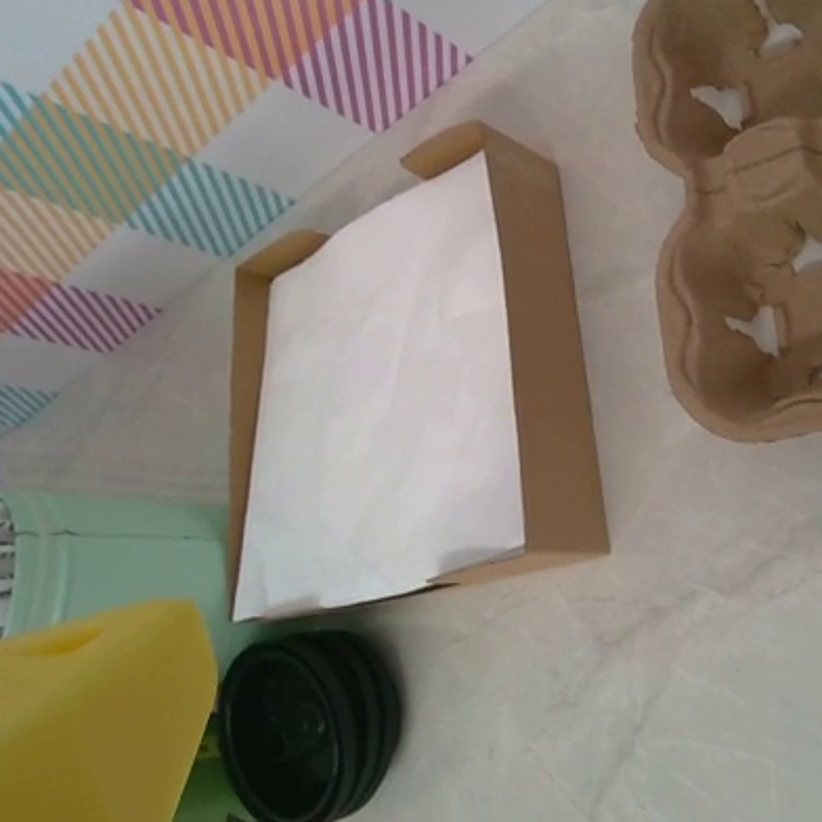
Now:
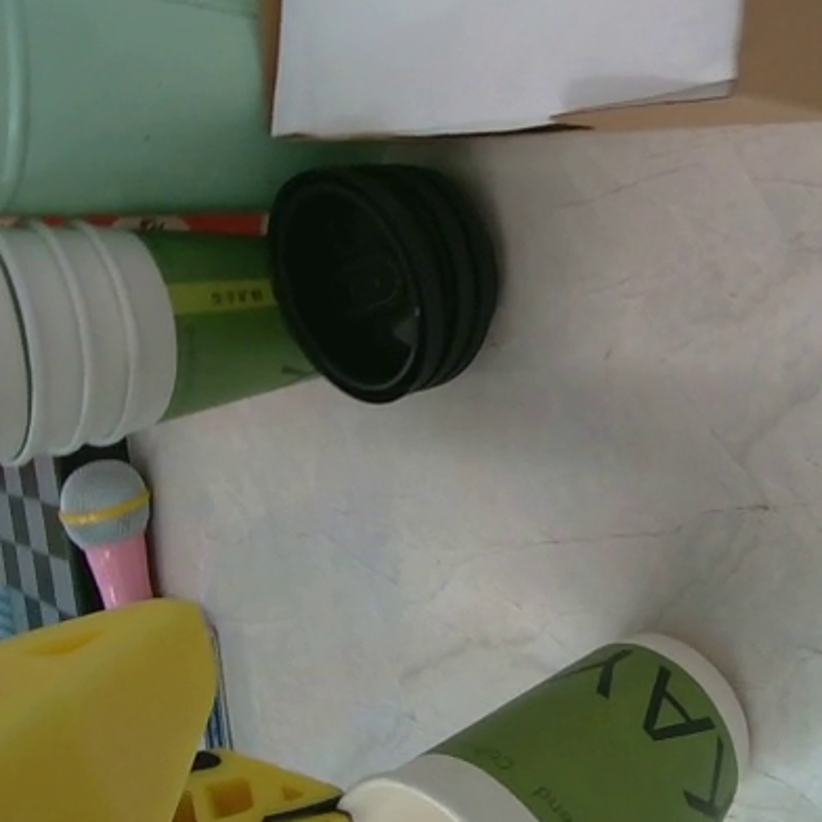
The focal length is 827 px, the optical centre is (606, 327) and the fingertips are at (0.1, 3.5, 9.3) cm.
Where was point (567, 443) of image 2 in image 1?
out of view
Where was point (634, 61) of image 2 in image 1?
[473, 540]
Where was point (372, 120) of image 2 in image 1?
[307, 600]
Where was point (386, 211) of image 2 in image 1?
[313, 666]
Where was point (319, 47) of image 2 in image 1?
[269, 557]
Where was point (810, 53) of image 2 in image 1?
[579, 519]
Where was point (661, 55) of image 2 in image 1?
[489, 534]
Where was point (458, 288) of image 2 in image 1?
[367, 720]
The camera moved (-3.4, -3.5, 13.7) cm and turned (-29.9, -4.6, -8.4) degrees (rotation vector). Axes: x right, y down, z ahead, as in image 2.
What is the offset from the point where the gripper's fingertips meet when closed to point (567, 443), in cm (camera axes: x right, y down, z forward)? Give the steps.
Same point in image 1: out of view, so can't triangulate
Depth by eye ≈ 31.1 cm
Right of the camera = (x - centre x) × depth / focal length = (567 - 606) × 31.1 / 827 = -1.5 cm
Down from the camera = (y - centre y) × depth / focal length = (443 - 327) × 31.1 / 827 = 4.4 cm
Offset = (right, down, depth) - fingertips = (-1.5, 4.4, 31.1) - (0.1, 3.5, 9.3) = (-1.6, 0.9, 21.8) cm
Would closing now pinch that exact spot? no
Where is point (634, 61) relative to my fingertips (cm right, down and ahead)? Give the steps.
Same point in image 1: (473, 540)
Lens distortion: small
With the camera's turn undone = (473, 540) rotated by (29.9, 4.6, 8.4) degrees = (543, 83)
Shift in x = 543 - 634 = -91 px
Pixels from centre = 543 - 606 = -63 px
Depth = (focal length × move right - pixels from centre × move ahead) / shift = (827 × (-3.4) - (-63) × 13.7) / (-91) = (-2811.8 - (-863.1)) / (-91) = -1948.7 / (-91) = 21.4 cm
Right of the camera = (x - centre x) × depth / focal length = (634 - 606) × 21.4 / 827 = 0.7 cm
Down from the camera = (y - centre y) × depth / focal length = (61 - 327) × 21.4 / 827 = -6.9 cm
Offset = (right, down, depth) - fingertips = (0.7, -6.9, 21.4) - (0.1, 3.5, 9.3) = (0.6, -10.4, 12.1) cm
Would closing now pinch that exact spot? no
